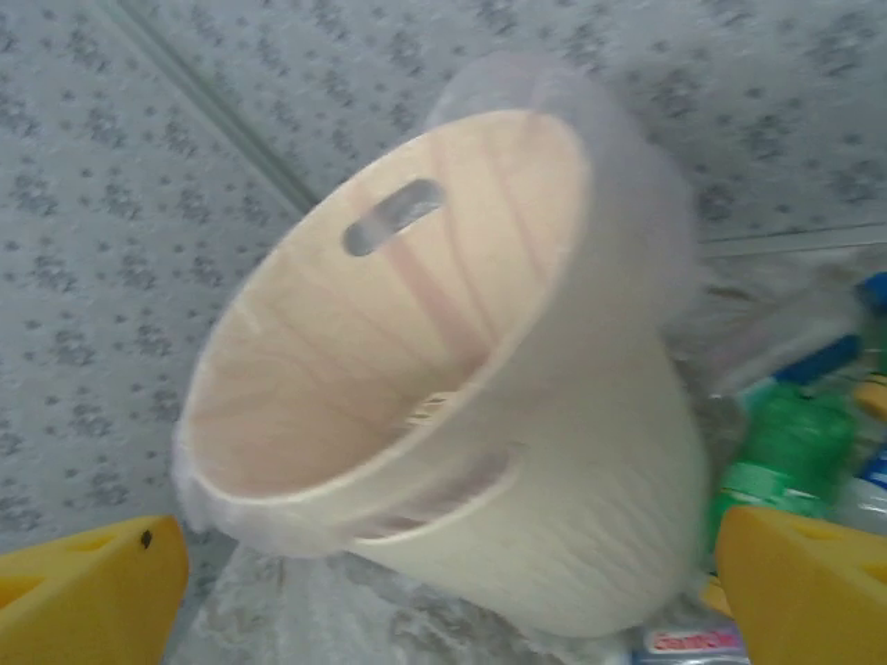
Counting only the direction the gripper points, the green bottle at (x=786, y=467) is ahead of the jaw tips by 199 mm.
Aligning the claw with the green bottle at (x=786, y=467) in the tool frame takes 215 mm right and 149 mm down.
